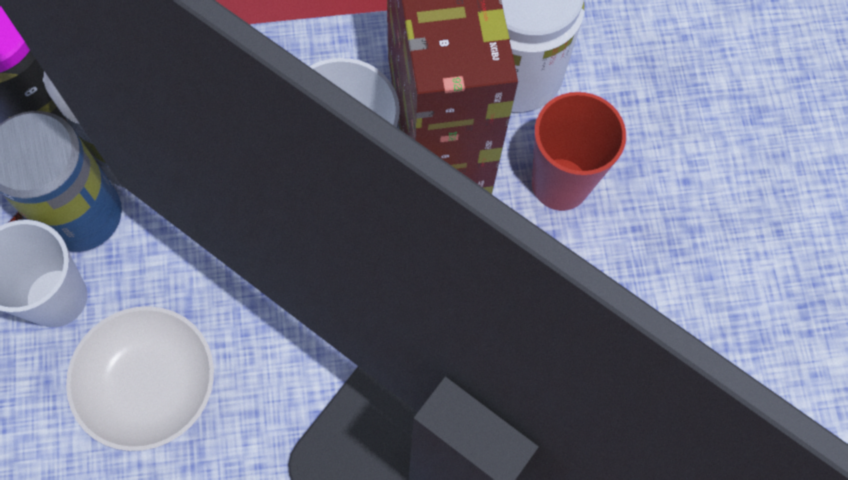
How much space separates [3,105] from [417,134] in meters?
0.312

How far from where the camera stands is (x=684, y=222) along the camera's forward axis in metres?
0.812

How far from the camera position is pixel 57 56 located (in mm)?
478

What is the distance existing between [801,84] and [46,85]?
60.9 centimetres

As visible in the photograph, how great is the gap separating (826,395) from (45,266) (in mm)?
610

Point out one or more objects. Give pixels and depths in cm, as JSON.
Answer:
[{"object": "bowl", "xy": [140, 378], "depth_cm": 75.4}]

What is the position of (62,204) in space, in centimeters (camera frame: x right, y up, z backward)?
(-25.5, 2.5, -70.4)

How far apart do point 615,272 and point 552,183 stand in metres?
0.097

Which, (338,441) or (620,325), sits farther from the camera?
(338,441)

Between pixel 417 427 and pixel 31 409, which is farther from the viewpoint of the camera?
pixel 31 409

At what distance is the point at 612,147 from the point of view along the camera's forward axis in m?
0.752

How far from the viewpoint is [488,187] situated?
772 millimetres

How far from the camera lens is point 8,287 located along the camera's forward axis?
0.745m

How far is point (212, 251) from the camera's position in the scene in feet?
2.125

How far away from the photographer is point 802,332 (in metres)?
0.783

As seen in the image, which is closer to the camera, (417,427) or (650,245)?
(417,427)

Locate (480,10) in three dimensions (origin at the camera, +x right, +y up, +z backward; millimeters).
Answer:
(36, 145, -631)

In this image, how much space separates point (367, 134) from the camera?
0.291 m
